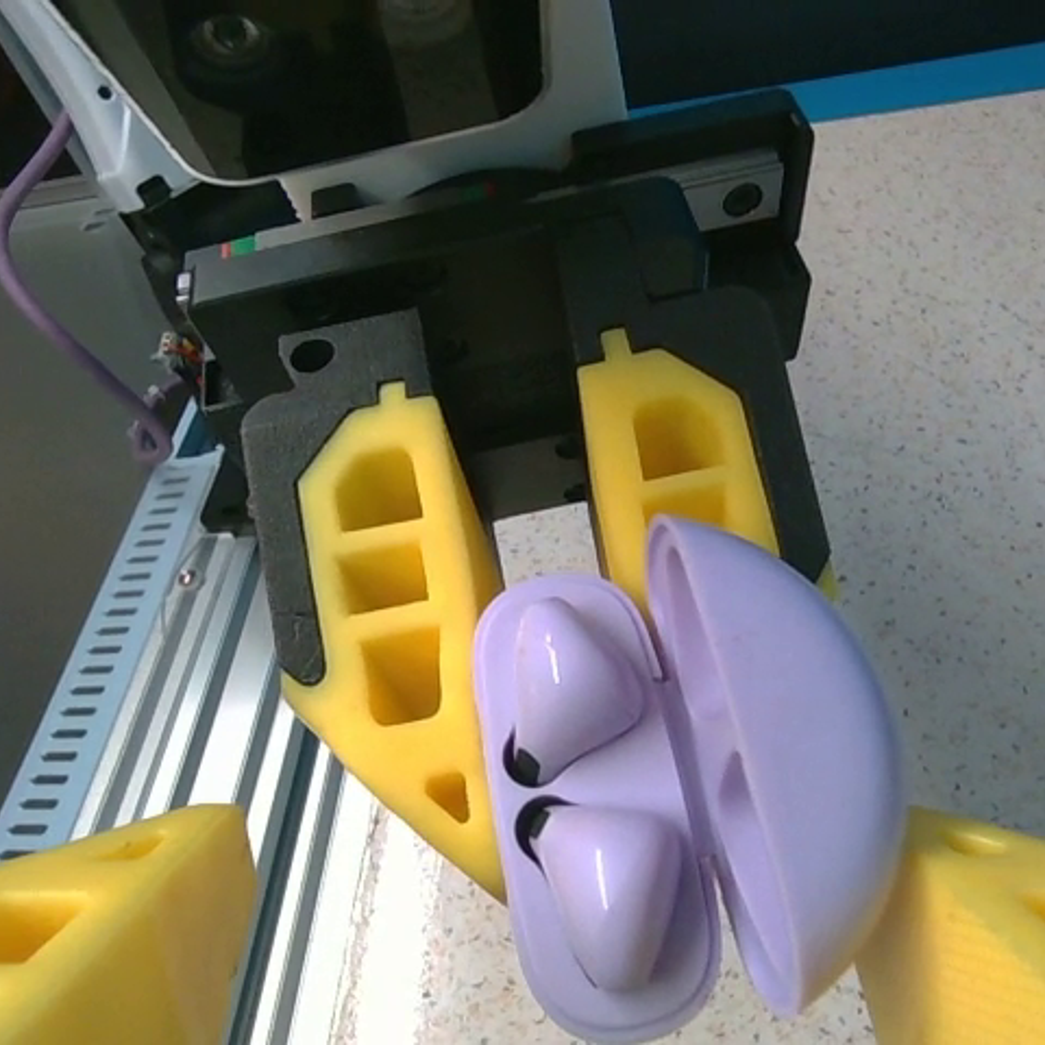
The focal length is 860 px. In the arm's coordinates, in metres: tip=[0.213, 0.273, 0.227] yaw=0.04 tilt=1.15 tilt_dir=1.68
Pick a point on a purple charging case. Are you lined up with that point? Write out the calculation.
Purple charging case: pixel (760, 750)
Where the gripper would land, going straight down: (542, 847)
Gap right in the image ≈ 0.022 m
Gap up in the image ≈ -0.001 m
Image right, in the arm's axes = (cos(yaw), sin(yaw)) = (cos(0.04), sin(0.04)) = (0.999, 0.040)
Image up, in the arm's axes = (-sin(yaw), cos(yaw)) = (-0.040, 0.999)
Move = gap right × image right + gap up × image up = 0.022 × (0.999, 0.040) + (-0.001) × (-0.040, 0.999) = (0.022, 0.000) m
New position = tip + move = (0.213, 0.273) + (0.022, 0.000) = (0.235, 0.273) m
Distance to move = √(0.022² + 0.000²) = 0.022 m
Lined up (within 0.02 m)? 0.022 ≥ 0.02, so no
